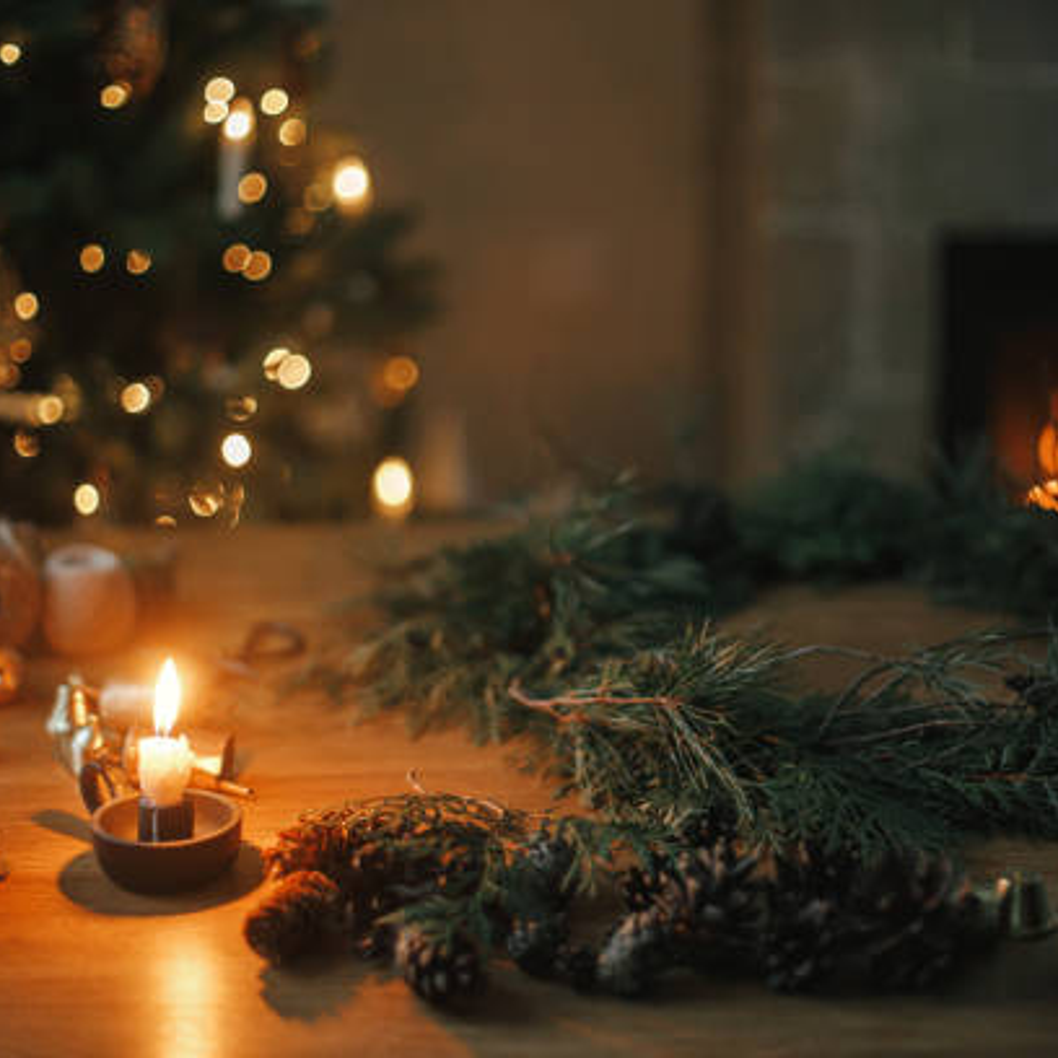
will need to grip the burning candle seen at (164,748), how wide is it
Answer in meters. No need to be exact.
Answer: Around 0.02 m.
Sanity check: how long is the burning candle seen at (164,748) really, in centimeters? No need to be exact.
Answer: Around 6 cm.
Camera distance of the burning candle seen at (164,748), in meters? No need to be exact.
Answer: Around 0.64 m.
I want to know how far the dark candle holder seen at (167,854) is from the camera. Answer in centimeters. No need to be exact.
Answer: Around 64 cm.
